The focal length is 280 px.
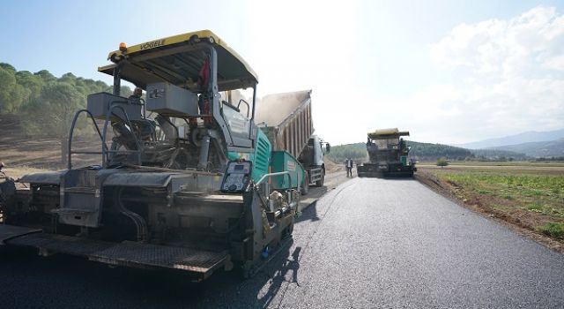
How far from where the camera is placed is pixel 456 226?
5480 millimetres

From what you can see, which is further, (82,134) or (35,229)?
(82,134)

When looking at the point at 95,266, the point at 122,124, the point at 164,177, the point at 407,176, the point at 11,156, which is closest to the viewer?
the point at 164,177

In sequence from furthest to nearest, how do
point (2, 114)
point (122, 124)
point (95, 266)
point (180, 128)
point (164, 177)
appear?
point (2, 114)
point (180, 128)
point (122, 124)
point (95, 266)
point (164, 177)

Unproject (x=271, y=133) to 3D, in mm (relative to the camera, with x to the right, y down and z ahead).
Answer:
(-285, -582, 7918)

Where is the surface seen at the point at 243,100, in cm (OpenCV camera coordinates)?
(-66, -94, 487)

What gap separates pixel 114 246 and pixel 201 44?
2476 millimetres

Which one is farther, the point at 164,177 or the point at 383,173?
the point at 383,173

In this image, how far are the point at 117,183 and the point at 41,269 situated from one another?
4.62ft

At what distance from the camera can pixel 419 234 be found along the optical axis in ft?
16.0

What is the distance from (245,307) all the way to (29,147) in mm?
45154

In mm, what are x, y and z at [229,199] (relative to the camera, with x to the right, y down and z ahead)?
(-509, 432, 2732)

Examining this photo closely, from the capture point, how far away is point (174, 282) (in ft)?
9.21

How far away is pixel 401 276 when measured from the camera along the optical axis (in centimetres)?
312

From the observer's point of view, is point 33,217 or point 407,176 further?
point 407,176

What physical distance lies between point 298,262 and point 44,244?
2.72 meters

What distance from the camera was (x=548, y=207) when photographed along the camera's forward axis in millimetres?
7699

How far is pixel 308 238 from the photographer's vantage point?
4.63 metres

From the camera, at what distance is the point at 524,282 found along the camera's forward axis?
2.99 m

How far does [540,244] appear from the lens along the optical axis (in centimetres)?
442

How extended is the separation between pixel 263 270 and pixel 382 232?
2.69 meters

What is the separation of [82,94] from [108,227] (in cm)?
4002

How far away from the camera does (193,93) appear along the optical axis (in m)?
3.79
